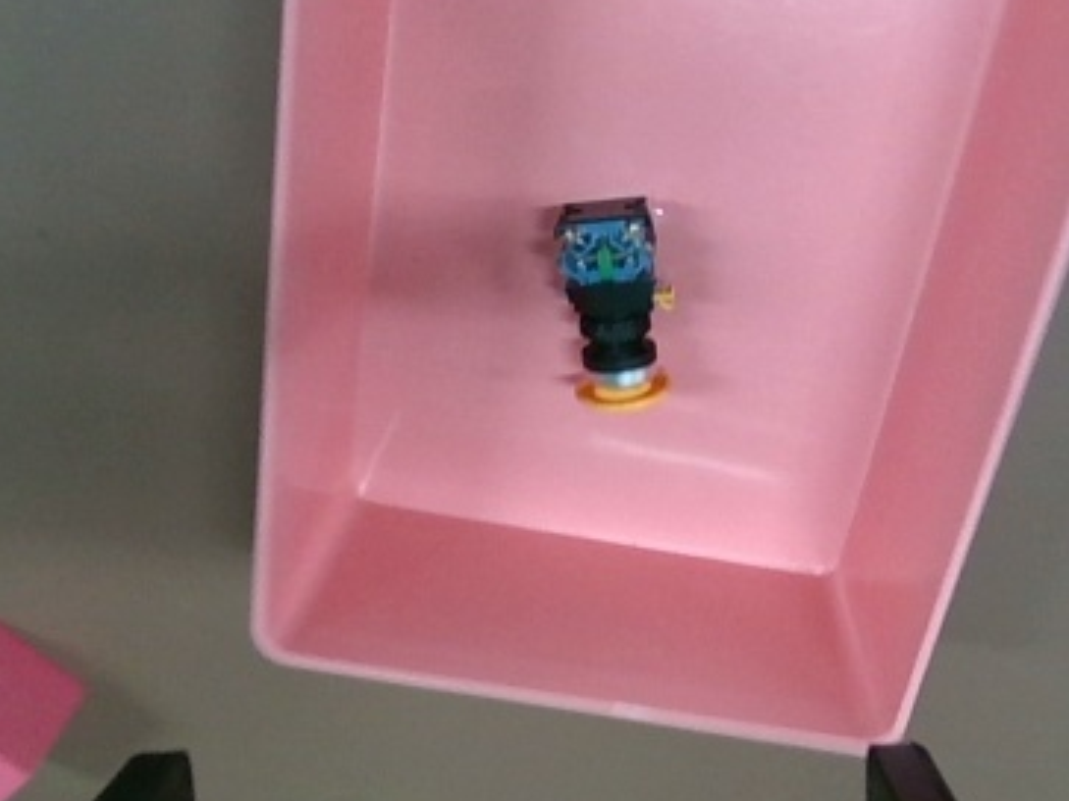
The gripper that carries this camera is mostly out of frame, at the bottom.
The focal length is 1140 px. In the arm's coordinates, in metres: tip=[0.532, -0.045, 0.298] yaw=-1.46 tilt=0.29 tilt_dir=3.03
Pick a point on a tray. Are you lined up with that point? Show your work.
Tray: at (331, 225)
Spot straight below the gripper: (617, 222)
Error right in the picture ≈ -0.099 m
Error up in the picture ≈ 0.005 m
Picture right, in the arm's axes = (cos(yaw), sin(yaw)) = (cos(-1.46), sin(-1.46)) = (0.111, -0.994)
Picture up, in the arm's axes = (-sin(yaw), cos(yaw)) = (0.994, 0.111)
Move = error right · picture right + error up · picture up = -0.099 · (0.111, -0.994) + 0.005 · (0.994, 0.111) = (-0.006, 0.099) m
Goal = tip + move = (0.532, -0.045) + (-0.006, 0.099) = (0.526, 0.054) m
Length of the move = √((-0.006)² + 0.099²) = 0.099 m
Lined up (within 0.02 m)? 0.099 ≥ 0.02, so no
